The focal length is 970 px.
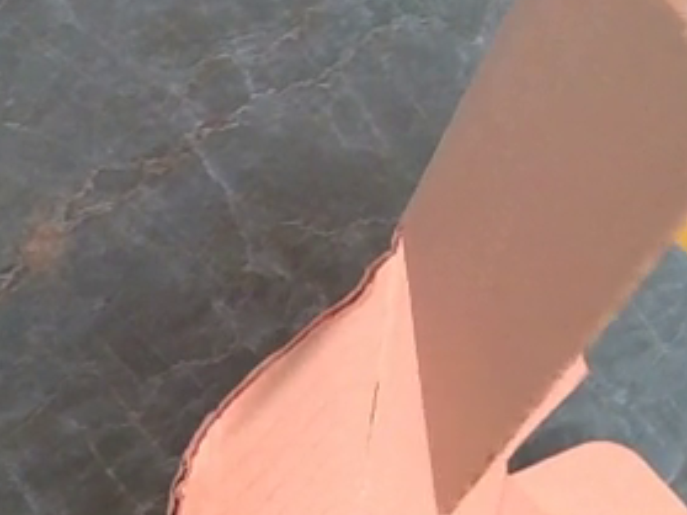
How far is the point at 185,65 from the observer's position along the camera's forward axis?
29.7 cm

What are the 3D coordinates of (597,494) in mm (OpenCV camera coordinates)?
(79, 75, 317)

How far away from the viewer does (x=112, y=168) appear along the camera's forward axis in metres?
0.265

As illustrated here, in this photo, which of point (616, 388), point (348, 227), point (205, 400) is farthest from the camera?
point (616, 388)

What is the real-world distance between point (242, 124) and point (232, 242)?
0.042m

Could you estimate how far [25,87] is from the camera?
260mm

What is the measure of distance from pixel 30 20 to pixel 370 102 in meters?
0.118

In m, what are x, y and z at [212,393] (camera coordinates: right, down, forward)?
(-0.034, 0.036, 0.252)

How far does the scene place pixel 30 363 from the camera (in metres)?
0.225

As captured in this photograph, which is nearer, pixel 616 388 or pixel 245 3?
pixel 245 3

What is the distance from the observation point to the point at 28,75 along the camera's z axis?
26.2cm

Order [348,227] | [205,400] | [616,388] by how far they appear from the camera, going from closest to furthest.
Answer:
[205,400] < [348,227] < [616,388]

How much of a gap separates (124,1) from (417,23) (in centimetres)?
11.9

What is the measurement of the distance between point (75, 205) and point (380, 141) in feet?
0.382

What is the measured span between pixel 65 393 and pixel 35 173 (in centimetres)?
6.1

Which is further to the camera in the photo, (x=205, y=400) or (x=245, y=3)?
(x=245, y=3)

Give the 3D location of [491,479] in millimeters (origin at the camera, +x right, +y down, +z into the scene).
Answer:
(43, 66, 293)

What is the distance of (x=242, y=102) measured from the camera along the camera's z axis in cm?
30.4

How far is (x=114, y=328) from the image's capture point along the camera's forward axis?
243 mm

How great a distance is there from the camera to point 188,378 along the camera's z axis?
0.819 ft

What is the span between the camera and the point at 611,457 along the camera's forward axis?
12.95 inches
